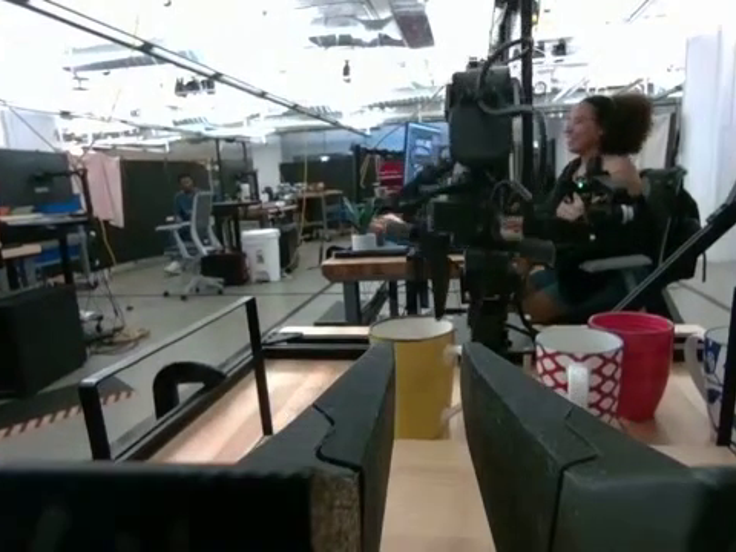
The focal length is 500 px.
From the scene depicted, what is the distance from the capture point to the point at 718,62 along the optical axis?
409.9 centimetres

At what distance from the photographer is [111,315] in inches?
193.00

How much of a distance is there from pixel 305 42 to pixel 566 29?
2686mm

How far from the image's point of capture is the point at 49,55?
17.127 feet

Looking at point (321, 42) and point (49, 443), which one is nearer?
point (49, 443)

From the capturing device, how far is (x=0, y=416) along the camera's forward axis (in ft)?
9.745

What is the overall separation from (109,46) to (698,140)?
587.5 cm

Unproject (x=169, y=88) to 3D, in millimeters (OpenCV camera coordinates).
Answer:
(-2190, -2076, 5574)

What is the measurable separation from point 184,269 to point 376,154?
3.415m

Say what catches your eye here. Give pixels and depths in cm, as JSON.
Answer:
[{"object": "yellow mug", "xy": [416, 373], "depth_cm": 49.3}]

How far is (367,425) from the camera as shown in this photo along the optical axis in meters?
0.068

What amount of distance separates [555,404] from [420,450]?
14.83 inches

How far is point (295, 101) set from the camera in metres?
5.580

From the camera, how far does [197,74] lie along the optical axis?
5.429 m

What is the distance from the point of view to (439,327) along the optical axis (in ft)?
1.734

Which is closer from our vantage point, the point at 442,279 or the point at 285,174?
the point at 442,279

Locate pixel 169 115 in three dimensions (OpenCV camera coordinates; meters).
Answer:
(-2.237, -1.809, 5.697)

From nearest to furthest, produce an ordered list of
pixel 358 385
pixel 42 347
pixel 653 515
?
pixel 653 515
pixel 358 385
pixel 42 347
